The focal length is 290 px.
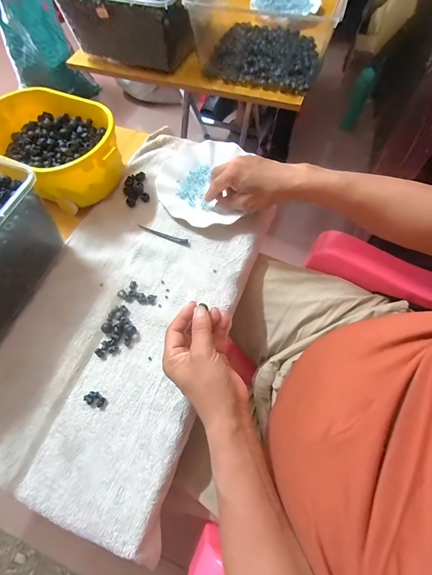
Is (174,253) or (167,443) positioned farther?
(174,253)

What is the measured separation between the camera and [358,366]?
0.293 meters

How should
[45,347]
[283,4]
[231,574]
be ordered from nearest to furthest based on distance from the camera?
[231,574] → [45,347] → [283,4]

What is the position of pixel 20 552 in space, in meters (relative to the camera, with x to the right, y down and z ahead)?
(-0.480, 0.652, 0.713)

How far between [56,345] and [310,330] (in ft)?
1.220

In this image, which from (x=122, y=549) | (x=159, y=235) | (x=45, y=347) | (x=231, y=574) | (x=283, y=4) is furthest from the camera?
(x=283, y=4)

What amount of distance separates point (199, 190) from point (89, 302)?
0.262 metres

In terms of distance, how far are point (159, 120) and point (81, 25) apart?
3.062ft

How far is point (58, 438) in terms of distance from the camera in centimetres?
35.1

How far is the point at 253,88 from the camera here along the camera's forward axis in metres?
0.653

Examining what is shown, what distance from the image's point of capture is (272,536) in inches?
10.43

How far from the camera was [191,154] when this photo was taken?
533mm

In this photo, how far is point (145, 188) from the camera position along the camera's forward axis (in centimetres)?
51.1

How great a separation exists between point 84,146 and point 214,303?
13.16 inches

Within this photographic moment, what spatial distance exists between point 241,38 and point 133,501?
93.1 centimetres

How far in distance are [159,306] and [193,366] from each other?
0.454 feet

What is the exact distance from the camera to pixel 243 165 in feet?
1.338

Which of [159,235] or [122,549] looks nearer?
[122,549]

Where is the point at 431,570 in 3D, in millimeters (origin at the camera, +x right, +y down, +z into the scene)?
(128, 168, 180)

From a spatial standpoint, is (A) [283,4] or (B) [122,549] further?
(A) [283,4]

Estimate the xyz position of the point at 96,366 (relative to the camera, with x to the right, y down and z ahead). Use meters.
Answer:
(-0.160, 0.106, 0.386)

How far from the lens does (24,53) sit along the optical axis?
1228 mm

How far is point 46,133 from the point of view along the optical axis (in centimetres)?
48.6
